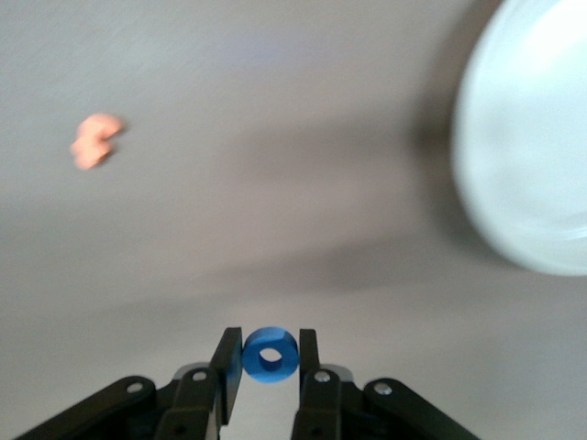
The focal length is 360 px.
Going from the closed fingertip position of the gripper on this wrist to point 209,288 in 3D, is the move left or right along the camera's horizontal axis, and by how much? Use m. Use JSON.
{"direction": "left", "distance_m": 0.049}

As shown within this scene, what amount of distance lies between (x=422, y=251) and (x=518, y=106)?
4.13 inches

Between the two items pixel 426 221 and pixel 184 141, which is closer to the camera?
pixel 184 141

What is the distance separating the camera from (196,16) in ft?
0.62

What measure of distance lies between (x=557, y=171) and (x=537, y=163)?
0.01 m

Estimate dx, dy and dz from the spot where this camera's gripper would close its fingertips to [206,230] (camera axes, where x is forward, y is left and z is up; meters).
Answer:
(0.066, 0.047, 0.054)

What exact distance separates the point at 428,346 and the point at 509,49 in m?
0.21

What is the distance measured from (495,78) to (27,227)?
0.30 meters

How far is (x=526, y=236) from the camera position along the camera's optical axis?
0.23 meters

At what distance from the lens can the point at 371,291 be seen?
251 millimetres

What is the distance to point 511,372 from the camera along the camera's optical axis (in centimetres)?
28.2

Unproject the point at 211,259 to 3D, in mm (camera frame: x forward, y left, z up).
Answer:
(237, 56, -26)

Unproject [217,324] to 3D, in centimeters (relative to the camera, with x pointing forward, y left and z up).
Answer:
(25.5, 5.6, -7.4)

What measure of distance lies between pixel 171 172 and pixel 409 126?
0.480ft

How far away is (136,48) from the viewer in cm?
19.2

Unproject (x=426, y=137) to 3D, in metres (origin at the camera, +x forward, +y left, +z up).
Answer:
(0.215, -0.079, 0.051)

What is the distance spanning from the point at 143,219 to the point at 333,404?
0.570ft

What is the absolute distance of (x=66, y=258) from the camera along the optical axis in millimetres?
232

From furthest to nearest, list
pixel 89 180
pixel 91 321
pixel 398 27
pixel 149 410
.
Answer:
pixel 91 321, pixel 89 180, pixel 398 27, pixel 149 410

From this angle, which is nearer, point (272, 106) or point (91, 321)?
point (272, 106)

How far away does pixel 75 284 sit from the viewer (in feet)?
0.78

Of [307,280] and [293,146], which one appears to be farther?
[307,280]

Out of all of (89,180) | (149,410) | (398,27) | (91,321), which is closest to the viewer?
(149,410)

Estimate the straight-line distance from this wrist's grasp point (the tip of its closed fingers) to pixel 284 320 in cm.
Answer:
9.3

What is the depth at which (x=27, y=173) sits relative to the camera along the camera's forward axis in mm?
212

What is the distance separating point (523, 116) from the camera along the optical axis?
0.21m

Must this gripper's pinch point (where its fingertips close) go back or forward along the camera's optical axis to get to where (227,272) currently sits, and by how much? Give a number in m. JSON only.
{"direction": "forward", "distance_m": 0.077}
